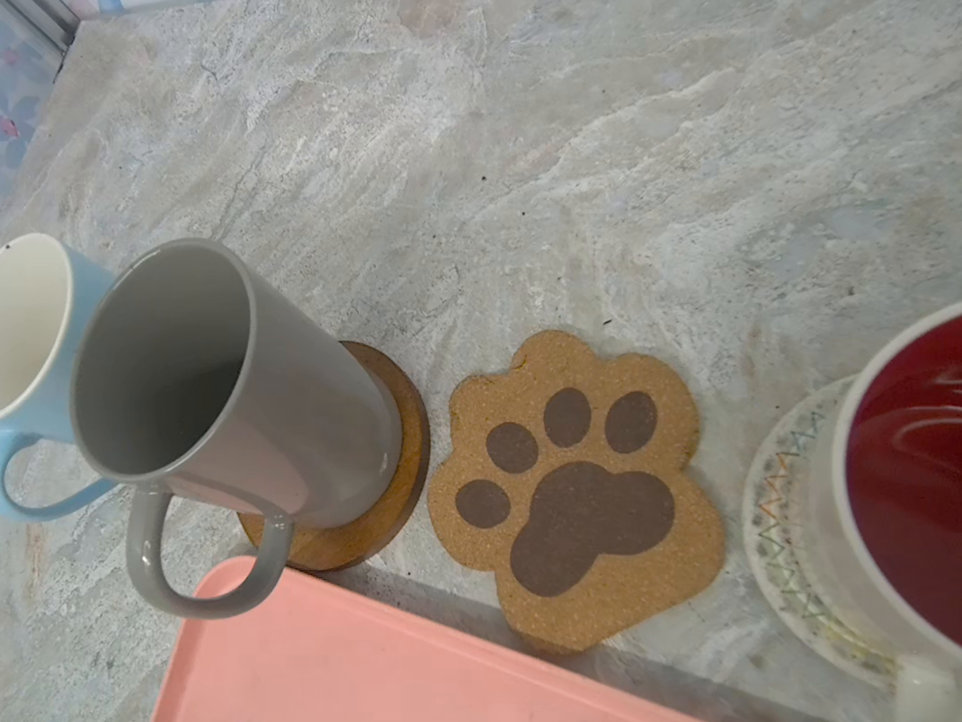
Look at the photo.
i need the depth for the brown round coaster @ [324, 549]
That's 28.5cm.
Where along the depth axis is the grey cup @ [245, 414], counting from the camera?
I'd say 18.5cm.
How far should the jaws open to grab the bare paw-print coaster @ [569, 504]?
It's about 11.3cm across.
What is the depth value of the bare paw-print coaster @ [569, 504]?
Roughly 24.9cm.
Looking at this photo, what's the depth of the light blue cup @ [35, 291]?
Its depth is about 29.9cm.
